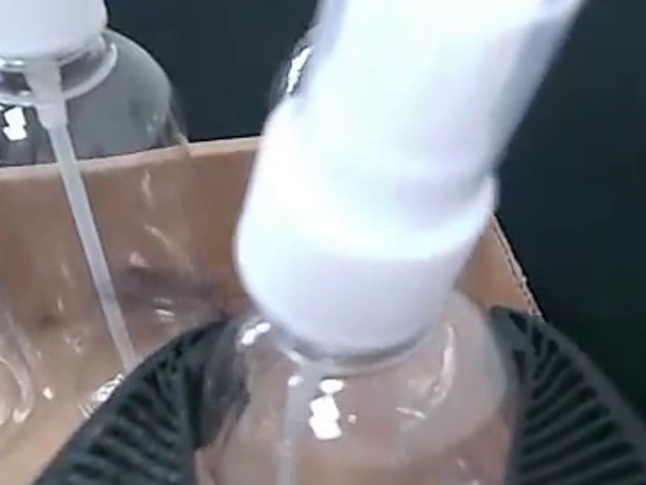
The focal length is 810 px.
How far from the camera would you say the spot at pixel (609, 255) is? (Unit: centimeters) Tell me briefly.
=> Around 22.6 cm.
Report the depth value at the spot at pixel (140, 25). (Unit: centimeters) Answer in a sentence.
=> I'd estimate 30.5 cm.
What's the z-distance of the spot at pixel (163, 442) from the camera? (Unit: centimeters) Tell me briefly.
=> Roughly 10.1 cm.
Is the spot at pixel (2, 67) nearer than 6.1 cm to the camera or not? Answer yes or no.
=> No
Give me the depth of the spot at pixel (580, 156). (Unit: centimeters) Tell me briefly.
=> About 24.9 cm.
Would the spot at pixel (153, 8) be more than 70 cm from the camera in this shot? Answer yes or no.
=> No
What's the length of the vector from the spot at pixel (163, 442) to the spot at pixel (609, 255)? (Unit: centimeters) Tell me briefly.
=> About 16.1 cm.
